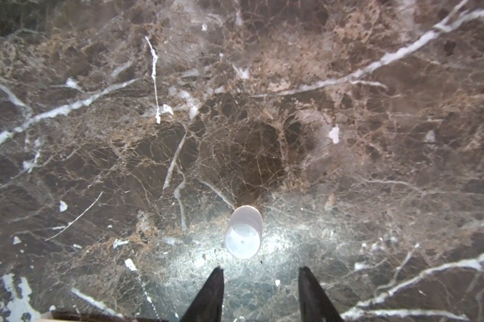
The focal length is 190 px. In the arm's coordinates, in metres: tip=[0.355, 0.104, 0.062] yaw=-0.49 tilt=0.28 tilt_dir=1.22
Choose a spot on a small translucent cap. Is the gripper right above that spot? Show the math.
Small translucent cap: pixel (244, 232)
Going straight down, the gripper lands at: (259, 227)
Error right in the image ≈ -0.011 m
Error up in the image ≈ -0.001 m
Image right, in the arm's axes = (cos(yaw), sin(yaw)) = (cos(-0.49), sin(-0.49)) = (0.882, -0.471)
Image up, in the arm's axes = (-sin(yaw), cos(yaw)) = (0.471, 0.882)
Move = error right · image right + error up · image up = -0.011 · (0.882, -0.471) + (-0.001) · (0.471, 0.882) = (-0.010, 0.004) m
Target = tip + move = (0.355, 0.104) + (-0.010, 0.004) = (0.345, 0.108) m
Distance to move = √((-0.010)² + 0.004²) = 0.011 m
Lined up (within 0.02 m)? 0.011 < 0.02, so yes
